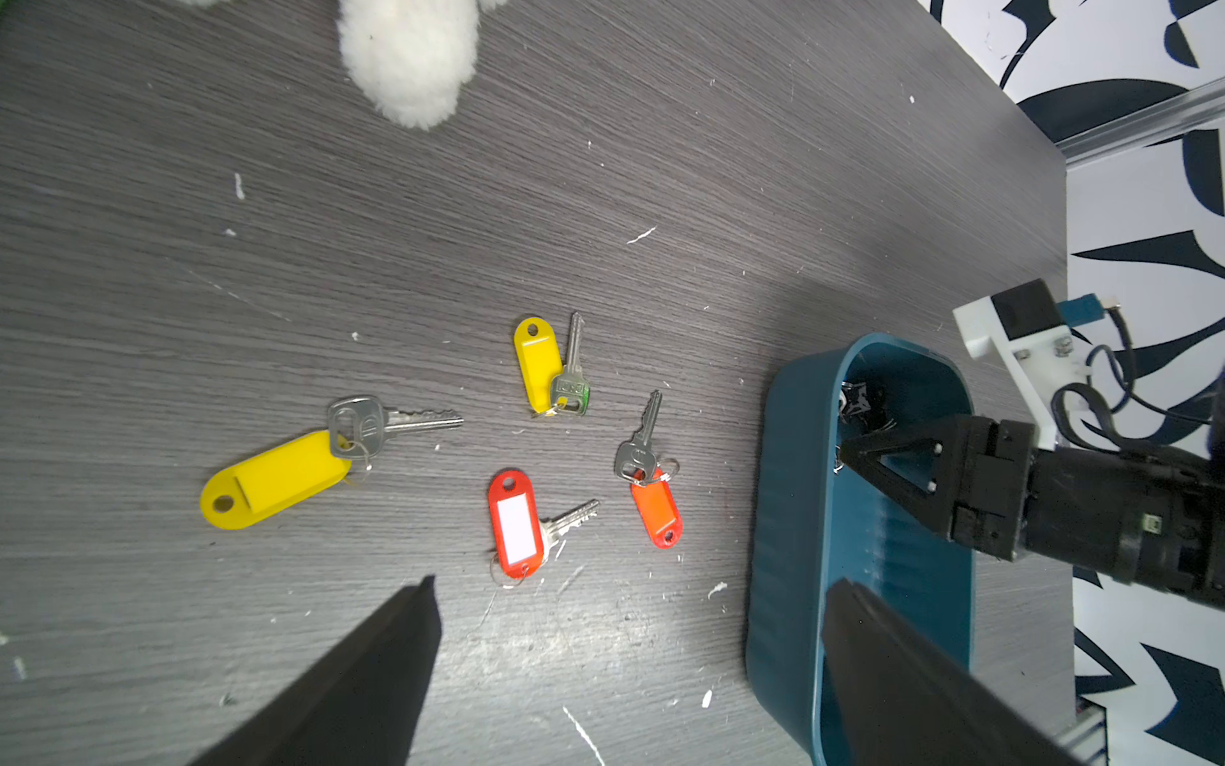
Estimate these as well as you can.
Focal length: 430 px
<question>To get the yellow-tagged key at pixel (257, 488) over to the red-tagged key at pixel (653, 498), would it have to go right or left in the image?</question>
<answer>right</answer>
<question>depth check: moving the yellow-tagged key at pixel (257, 488) to the red-tagged key at pixel (653, 498), does it go closer to the camera or farther from it?</question>
<answer>farther</answer>
<question>Would the gripper, opening to 0.05 m, be wide enough for the yellow-tagged key at pixel (257, 488)?</question>
<answer>yep</answer>
